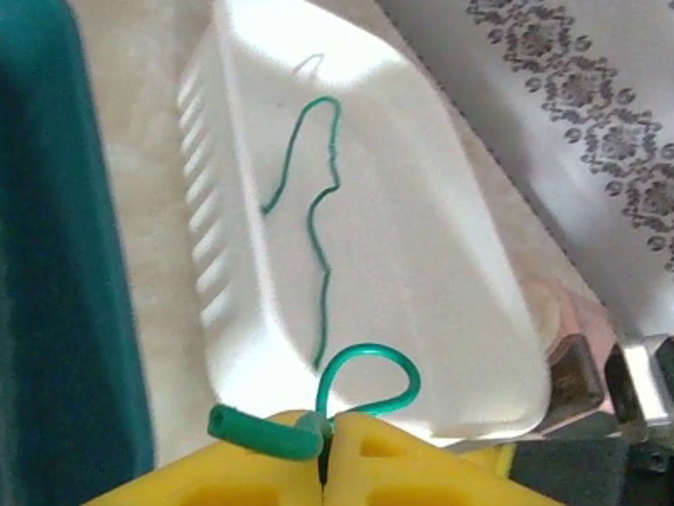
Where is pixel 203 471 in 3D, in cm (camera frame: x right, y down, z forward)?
(-1.5, 2.4, 7.5)

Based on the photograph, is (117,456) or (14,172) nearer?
(117,456)

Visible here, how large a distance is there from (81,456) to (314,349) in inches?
5.63

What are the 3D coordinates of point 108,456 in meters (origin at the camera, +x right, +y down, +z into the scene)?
(-0.062, 0.055, 0.181)

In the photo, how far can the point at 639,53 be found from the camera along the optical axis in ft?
1.82

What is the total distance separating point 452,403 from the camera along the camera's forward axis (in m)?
0.34

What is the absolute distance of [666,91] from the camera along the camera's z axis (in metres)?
0.55

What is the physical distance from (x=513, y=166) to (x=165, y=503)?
0.61m

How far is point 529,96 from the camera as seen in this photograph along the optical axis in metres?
0.62

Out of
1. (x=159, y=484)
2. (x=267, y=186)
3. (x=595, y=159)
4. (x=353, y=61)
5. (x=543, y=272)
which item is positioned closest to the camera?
(x=159, y=484)

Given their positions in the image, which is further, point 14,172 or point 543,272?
point 543,272

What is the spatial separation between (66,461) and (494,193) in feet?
1.36

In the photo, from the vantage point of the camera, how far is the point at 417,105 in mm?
411

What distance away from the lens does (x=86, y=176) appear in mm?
209

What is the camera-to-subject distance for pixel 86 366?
0.20 meters

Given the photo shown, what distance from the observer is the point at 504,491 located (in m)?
0.07
